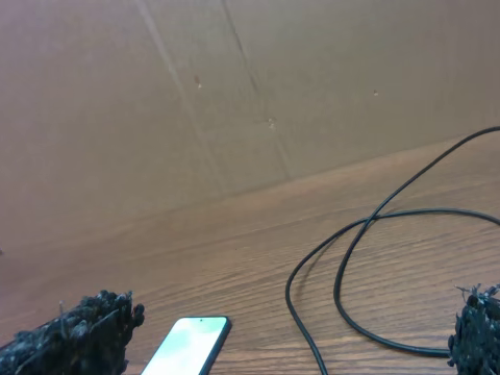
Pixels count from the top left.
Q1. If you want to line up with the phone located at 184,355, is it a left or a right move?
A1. left

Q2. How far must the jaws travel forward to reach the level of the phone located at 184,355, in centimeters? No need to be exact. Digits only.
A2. 17

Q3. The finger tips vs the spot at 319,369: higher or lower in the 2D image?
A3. higher

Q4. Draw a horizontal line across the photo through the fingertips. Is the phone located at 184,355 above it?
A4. no

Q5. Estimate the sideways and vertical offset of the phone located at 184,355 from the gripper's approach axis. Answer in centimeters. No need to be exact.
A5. 12 to the left and 23 down

